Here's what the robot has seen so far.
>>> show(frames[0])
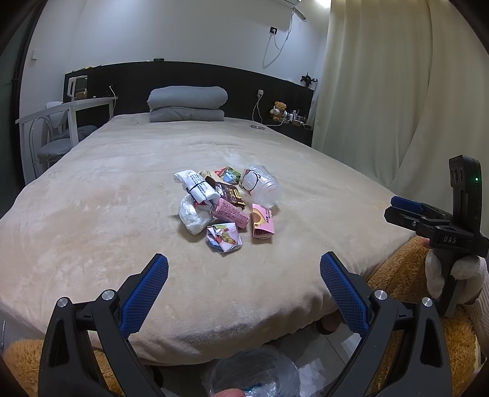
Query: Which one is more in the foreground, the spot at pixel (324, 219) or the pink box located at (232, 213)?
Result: The pink box located at (232, 213)
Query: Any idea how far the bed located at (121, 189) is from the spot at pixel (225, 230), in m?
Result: About 0.265 metres
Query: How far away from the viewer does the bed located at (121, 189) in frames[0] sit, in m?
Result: About 0.365 metres
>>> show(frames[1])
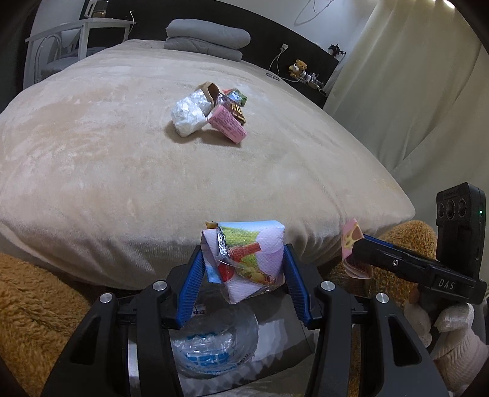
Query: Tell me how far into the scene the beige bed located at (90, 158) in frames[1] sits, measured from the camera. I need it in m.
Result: About 0.170 metres
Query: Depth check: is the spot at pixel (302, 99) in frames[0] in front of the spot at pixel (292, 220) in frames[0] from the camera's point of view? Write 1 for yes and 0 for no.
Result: 0
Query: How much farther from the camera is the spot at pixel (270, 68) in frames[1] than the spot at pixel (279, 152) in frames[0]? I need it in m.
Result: 0.850 metres
